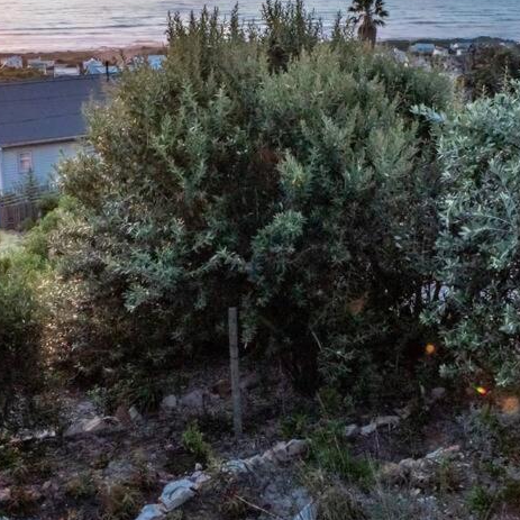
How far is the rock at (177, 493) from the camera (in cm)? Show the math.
Edges: (161, 504), (193, 482)
True size ≈ 28.5 cm
Size in pixels = √((193 − 161)² + (504 − 482)²) = 39 px
Focal length ≈ 760 px
Depth = focal length × true size / size in pixels = 760 × 28.5 / 39 = 555.4 cm
